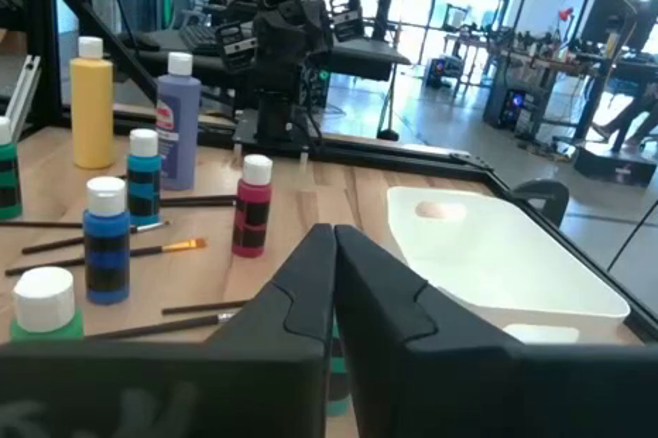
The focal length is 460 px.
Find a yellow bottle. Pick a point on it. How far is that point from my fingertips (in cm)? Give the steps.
Where the fingertips would meet: at (339, 264), depth: about 10.9 cm
Yellow bottle: at (91, 69), depth: about 54.3 cm
Ahead = object depth - fingertip depth = 54.3 - 10.9 = 43.4 cm
Right of the fingertips: about -25.4 cm
Down from the fingertips: about -15.7 cm
Straight-line distance = sqrt(ahead^2 + right^2 + down^2) = sqrt(43.4^2 + (-25.4)^2 + (-15.7)^2) = 52.7 cm
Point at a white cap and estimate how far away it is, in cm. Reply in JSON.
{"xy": [43, 288], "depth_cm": 23.0}
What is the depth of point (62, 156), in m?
0.626
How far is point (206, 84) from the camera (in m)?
1.148
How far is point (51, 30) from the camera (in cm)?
67.4
